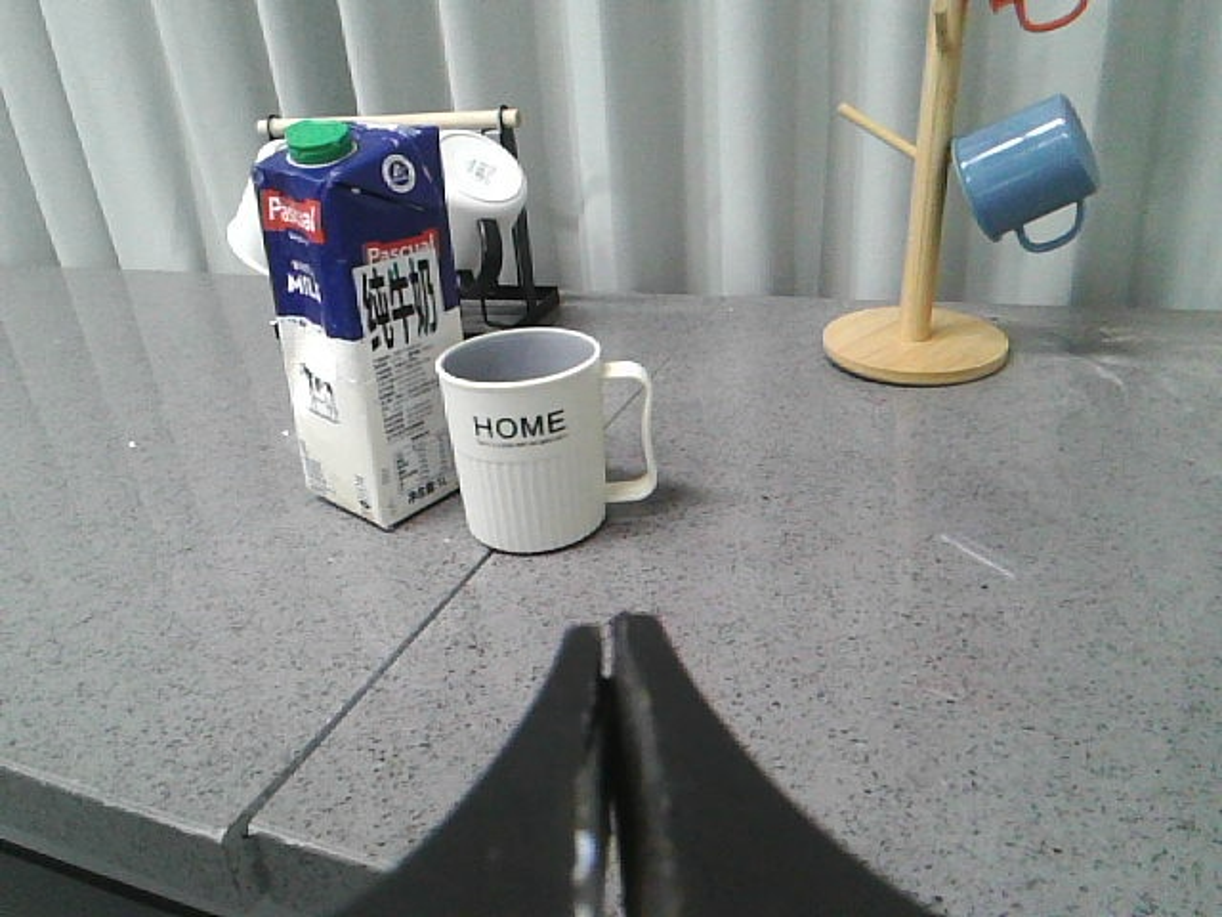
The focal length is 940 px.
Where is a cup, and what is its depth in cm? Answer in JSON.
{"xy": [524, 386], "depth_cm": 43.7}
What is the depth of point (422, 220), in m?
0.48
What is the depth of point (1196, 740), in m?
0.34
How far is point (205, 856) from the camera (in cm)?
34.0
